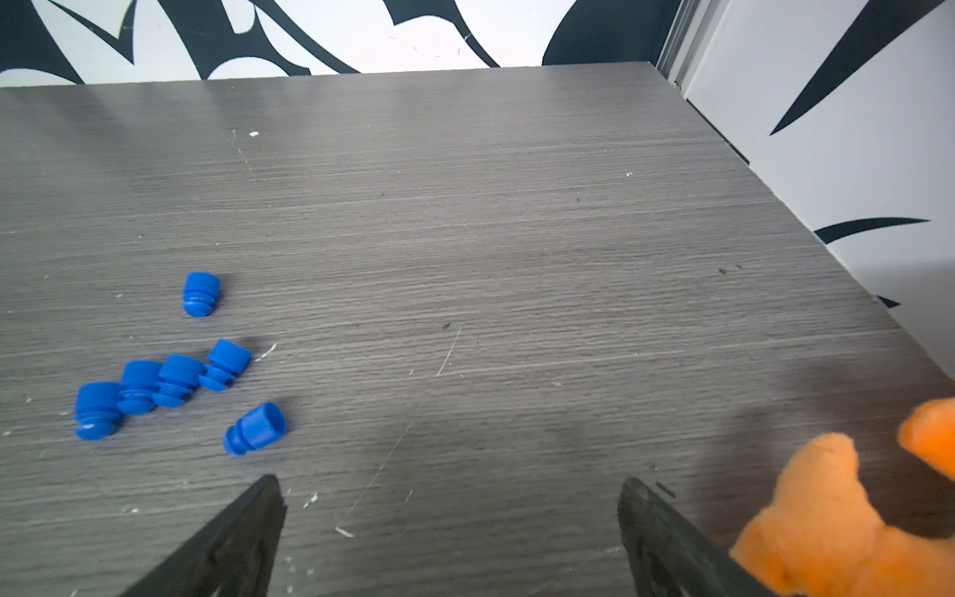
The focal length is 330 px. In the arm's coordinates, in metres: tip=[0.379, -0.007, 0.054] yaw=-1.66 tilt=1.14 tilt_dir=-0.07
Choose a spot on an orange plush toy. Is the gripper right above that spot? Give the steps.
Orange plush toy: pixel (827, 517)
Spot straight below the gripper: (467, 518)
Error right in the image ≈ 0.104 m
Error up in the image ≈ -0.005 m
Image right, in the arm's axes = (cos(yaw), sin(yaw)) = (cos(-1.66), sin(-1.66)) = (-0.089, -0.996)
Image up, in the arm's axes = (-sin(yaw), cos(yaw)) = (0.996, -0.089)
Move = error right * image right + error up * image up = 0.104 * (-0.089, -0.996) + (-0.005) * (0.996, -0.089) = (-0.014, -0.103) m
Target = tip + move = (0.379, -0.007) + (-0.014, -0.103) = (0.365, -0.110) m
Distance to move = sqrt((-0.014)^2 + (-0.103)^2) = 0.104 m
Lined up (within 0.02 m)? 0.104 >= 0.02, so no
